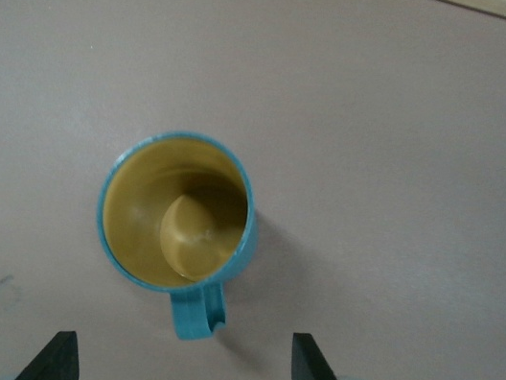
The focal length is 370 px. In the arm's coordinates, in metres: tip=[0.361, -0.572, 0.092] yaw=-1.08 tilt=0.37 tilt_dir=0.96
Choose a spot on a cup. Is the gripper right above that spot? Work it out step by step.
Cup: pixel (176, 214)
Where the gripper would land: (220, 335)
Gap right in the image ≈ -0.031 m
Gap up in the image ≈ 0.089 m
Image right, in the arm's axes = (cos(yaw), sin(yaw)) = (cos(-1.08), sin(-1.08)) = (0.471, -0.882)
Image up, in the arm's axes = (-sin(yaw), cos(yaw)) = (0.882, 0.471)
Move = gap right × image right + gap up × image up = -0.031 × (0.471, -0.882) + 0.089 × (0.882, 0.471) = (0.064, 0.069) m
Target = tip + move = (0.361, -0.572) + (0.064, 0.069) = (0.425, -0.503) m
Distance to move = √(0.064² + 0.069²) = 0.094 m
Lined up (within 0.02 m)? 0.094 ≥ 0.02, so no
